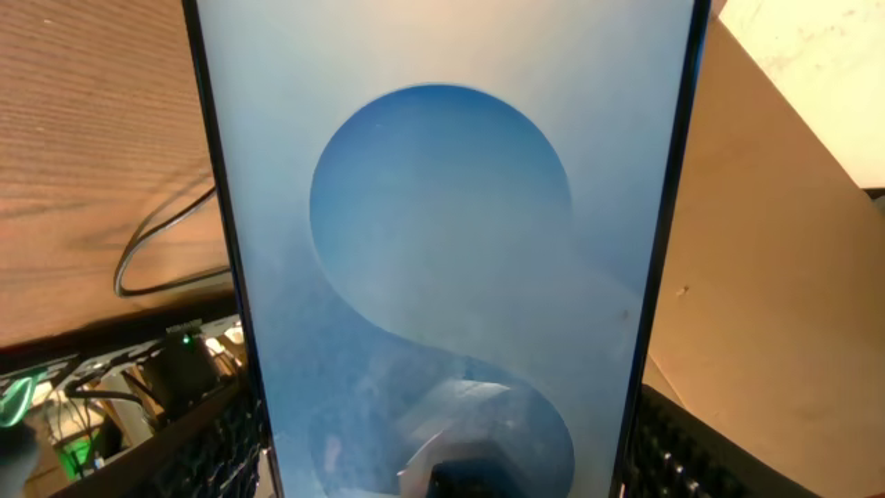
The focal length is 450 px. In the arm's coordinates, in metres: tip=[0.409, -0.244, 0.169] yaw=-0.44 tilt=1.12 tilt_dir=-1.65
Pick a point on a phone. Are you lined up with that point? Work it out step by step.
Phone: at (447, 133)
Spot straight below the gripper: (441, 408)
Error right in the picture ≈ 0.029 m
Error up in the picture ≈ 0.029 m
Picture right, in the arm's axes = (cos(yaw), sin(yaw)) = (cos(-0.44), sin(-0.44)) = (0.905, -0.426)
Picture up, in the arm's axes = (-sin(yaw), cos(yaw)) = (0.426, 0.905)
Move = error right · picture right + error up · picture up = 0.029 · (0.905, -0.426) + 0.029 · (0.426, 0.905) = (0.039, 0.014) m
New position = tip + move = (0.409, -0.244) + (0.039, 0.014) = (0.448, -0.230) m
Length of the move = √(0.039² + 0.014²) = 0.041 m
Lined up (within 0.02 m)? 0.041 ≥ 0.02, so no
